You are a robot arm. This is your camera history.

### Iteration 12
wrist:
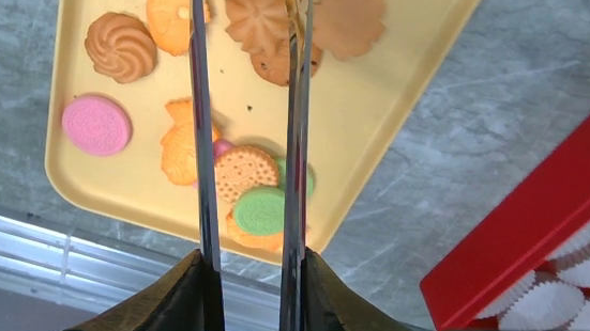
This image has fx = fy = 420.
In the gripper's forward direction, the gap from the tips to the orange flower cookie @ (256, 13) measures 6.1 inches.

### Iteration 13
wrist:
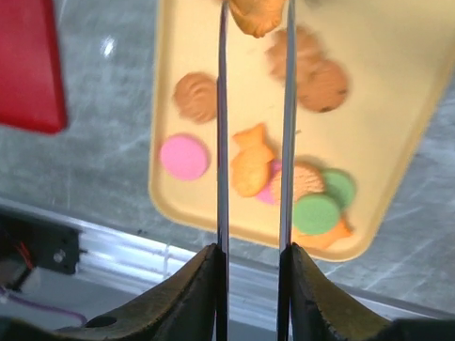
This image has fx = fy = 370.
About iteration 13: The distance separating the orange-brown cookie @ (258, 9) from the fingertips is 5.2 inches.
